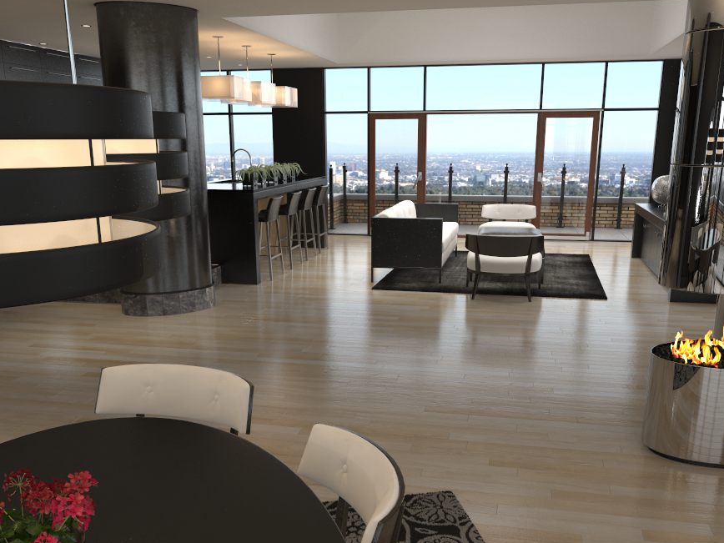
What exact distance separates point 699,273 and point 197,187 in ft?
15.7

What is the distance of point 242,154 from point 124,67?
650cm

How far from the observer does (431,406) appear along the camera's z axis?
4531 mm

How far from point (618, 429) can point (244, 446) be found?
2.79 meters

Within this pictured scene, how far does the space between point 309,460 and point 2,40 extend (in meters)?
8.54

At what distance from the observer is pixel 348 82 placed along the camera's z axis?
12.5 meters

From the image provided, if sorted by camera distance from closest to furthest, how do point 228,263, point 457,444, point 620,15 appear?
point 457,444
point 228,263
point 620,15

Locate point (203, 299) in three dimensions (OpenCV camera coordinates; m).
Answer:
(-1.54, 0.27, 7.20)

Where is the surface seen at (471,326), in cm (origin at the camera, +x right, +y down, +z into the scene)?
(97, 49, 652)

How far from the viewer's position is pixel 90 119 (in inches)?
37.1

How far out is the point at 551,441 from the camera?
398 cm

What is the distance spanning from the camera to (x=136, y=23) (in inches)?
257

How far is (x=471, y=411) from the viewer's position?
14.6ft

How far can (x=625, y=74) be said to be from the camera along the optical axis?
11552 mm

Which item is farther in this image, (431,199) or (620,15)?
(431,199)

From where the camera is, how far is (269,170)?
9.69m

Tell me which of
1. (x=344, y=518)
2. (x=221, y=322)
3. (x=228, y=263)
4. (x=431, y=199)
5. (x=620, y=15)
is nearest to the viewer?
(x=344, y=518)

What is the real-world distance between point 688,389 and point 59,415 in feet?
11.6

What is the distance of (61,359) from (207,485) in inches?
165

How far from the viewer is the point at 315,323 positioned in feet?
21.8

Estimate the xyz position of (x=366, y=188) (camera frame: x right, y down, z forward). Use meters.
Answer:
(0.08, -1.40, 12.70)

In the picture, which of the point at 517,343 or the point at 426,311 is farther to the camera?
the point at 426,311

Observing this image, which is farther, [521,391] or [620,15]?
[620,15]
